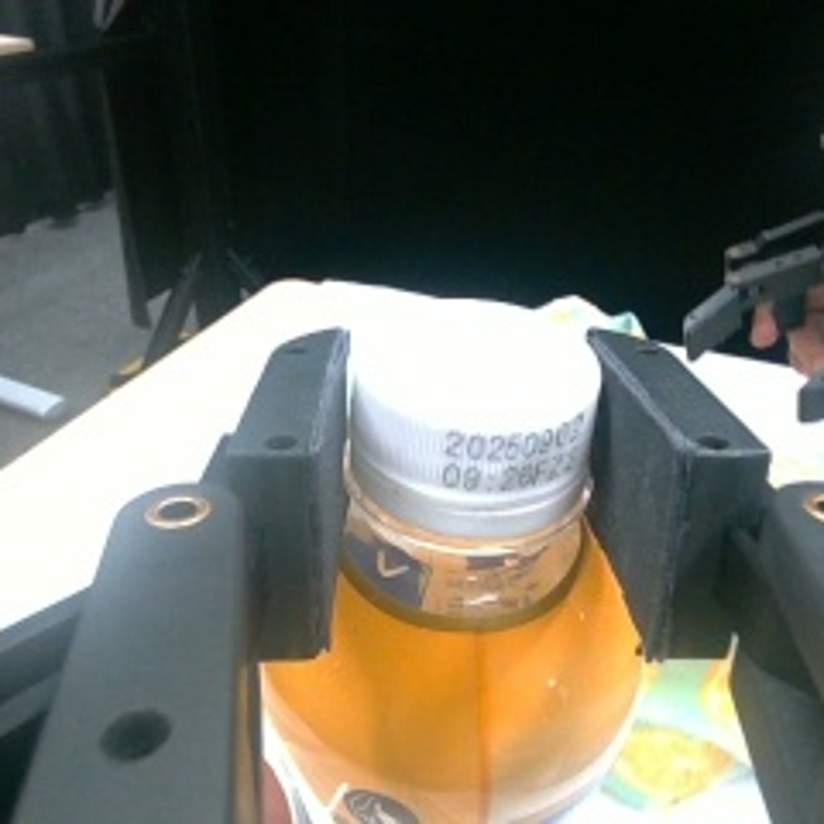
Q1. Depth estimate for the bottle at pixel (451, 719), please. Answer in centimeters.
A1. 9.8 centimeters.

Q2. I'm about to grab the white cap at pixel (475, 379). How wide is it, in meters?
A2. 0.031 meters.

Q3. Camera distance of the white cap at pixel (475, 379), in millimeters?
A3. 96 millimeters.

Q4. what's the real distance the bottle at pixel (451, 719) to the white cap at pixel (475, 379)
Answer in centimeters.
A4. 4.5 centimeters.

